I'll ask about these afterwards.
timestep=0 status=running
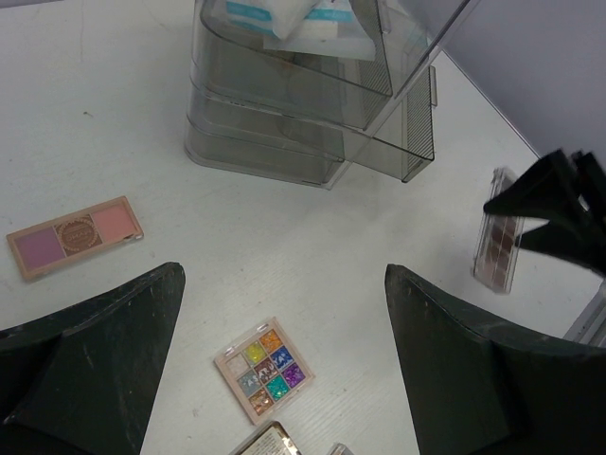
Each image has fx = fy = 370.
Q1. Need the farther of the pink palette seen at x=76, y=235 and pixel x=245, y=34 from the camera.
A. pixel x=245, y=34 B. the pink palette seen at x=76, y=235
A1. B.

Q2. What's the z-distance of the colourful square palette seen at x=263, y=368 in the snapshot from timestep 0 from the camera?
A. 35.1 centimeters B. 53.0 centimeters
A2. A.

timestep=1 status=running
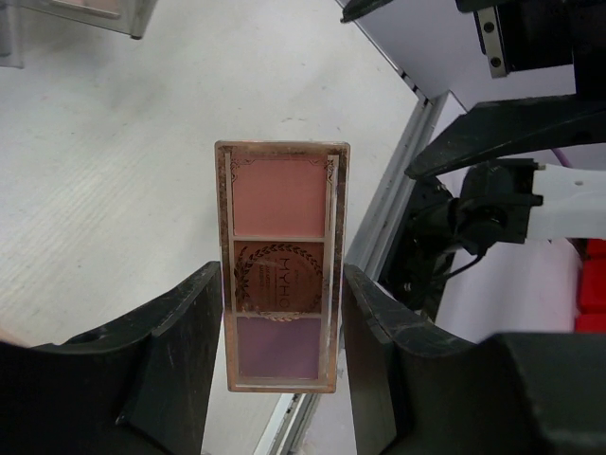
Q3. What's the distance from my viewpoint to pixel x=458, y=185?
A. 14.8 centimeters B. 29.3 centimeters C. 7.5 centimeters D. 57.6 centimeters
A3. D.

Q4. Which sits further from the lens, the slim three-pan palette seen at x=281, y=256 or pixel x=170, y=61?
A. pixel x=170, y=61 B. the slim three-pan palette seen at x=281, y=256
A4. A.

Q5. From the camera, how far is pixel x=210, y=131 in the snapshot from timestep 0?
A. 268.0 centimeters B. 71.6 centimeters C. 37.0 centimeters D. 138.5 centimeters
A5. C.

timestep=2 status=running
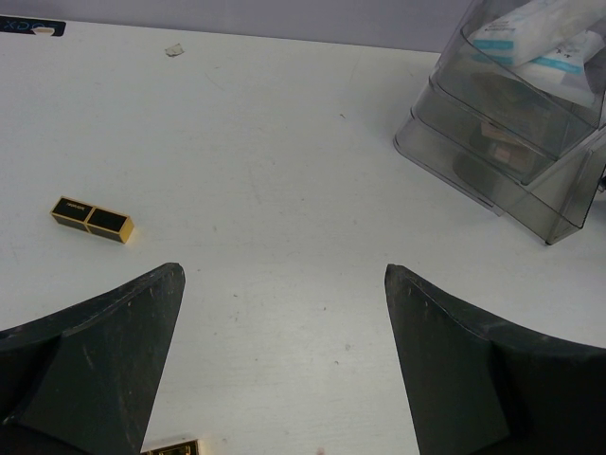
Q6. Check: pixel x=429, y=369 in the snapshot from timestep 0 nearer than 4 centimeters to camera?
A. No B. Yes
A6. A.

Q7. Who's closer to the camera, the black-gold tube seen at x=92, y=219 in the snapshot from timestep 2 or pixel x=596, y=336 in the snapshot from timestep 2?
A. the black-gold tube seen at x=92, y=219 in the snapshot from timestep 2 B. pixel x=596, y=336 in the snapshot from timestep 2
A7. A.

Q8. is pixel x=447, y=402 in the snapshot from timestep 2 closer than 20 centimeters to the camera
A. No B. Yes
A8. B.

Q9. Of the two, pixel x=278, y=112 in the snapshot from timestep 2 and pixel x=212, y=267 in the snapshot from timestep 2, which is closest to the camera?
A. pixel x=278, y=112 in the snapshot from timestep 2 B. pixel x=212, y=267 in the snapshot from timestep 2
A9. B.

